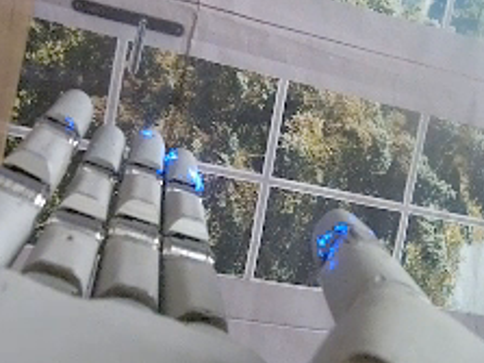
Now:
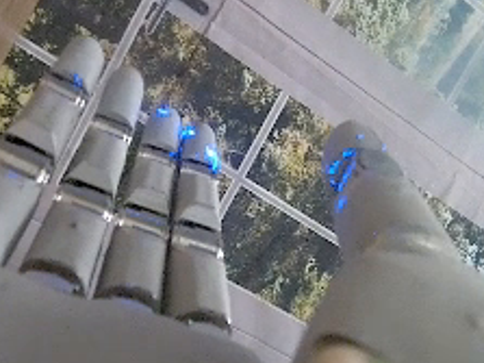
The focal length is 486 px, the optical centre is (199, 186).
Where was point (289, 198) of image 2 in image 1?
[321, 180]
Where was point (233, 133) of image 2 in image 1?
[246, 138]
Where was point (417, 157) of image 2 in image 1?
[433, 92]
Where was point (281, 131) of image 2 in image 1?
[292, 118]
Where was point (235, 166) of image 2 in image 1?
[258, 168]
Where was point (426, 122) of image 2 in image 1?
[430, 55]
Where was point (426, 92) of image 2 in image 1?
[420, 25]
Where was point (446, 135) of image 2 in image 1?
[453, 60]
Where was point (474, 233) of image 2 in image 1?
out of view
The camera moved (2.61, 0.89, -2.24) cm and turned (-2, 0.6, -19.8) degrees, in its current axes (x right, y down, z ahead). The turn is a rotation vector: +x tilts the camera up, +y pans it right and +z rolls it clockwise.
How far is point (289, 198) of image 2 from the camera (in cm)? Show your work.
Same point in image 1: (321, 180)
Lens distortion: small
With the camera's turn undone = (321, 180) rotated by (2, -0.6, 19.8) degrees = (313, 204)
Parallax in x = 313 - 289 = 24 px
Pixels from centre = 313 - 199 = 114 px
Depth = (focal length × move right - pixels from centre × move ahead) / parallax = (486 × 2.61 - 114 × (-2.24)) / 24 = (1268.46 - (-255.36)) / 24 = 1523.82 / 24 = 63.5 cm
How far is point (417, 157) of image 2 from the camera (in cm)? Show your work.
Same point in image 1: (433, 92)
Lens distortion: small, but non-square pixels can throw off triangulation
Depth by eye ≈ 64.5 cm
